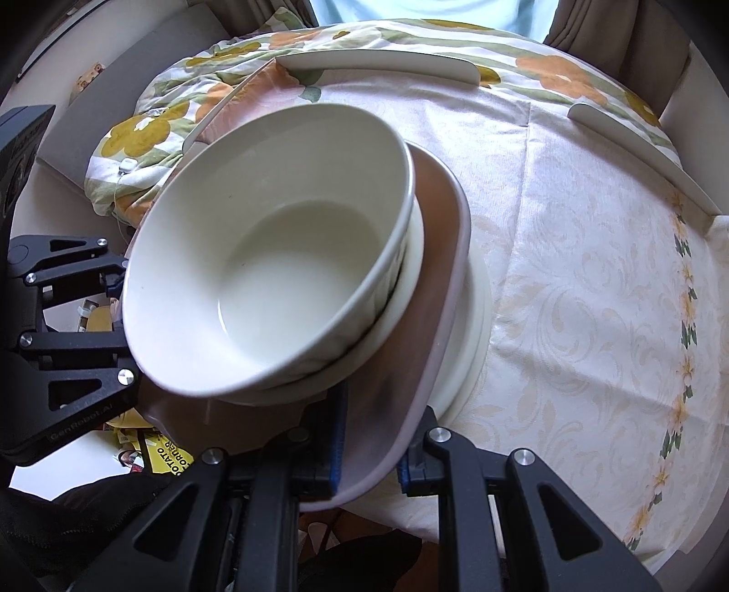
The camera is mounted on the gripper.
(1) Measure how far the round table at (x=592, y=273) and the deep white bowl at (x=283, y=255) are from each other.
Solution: 20.0 cm.
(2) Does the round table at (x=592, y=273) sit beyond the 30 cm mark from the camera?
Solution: No.
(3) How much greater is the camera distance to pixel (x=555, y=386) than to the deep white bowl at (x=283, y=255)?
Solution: 2.3 cm.
